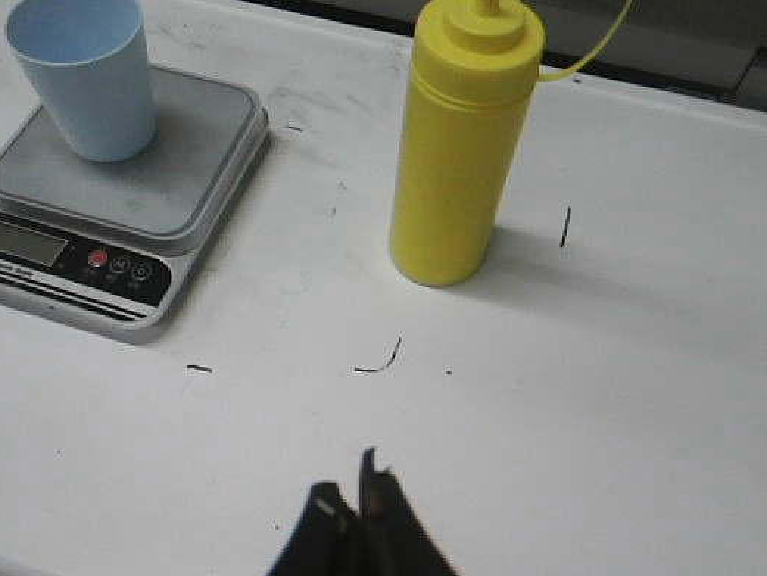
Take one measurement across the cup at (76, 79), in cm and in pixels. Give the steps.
Actual size ≈ 6.5 cm
Edges: (32, 86), (149, 68)
Size in the image = sqrt((149 - 32)^2 + (86 - 68)^2) = 118 px
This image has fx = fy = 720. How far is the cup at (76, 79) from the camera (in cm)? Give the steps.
Distance = focal length * actual size / size in the image = 720 * 6.5 / 118 = 39.7 cm
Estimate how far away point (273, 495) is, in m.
0.39
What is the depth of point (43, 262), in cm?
43.9
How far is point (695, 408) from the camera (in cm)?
42.2
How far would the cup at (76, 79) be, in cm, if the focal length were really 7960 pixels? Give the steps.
Distance = focal length * actual size / size in the image = 7960 * 6.5 / 118 = 438.5 cm
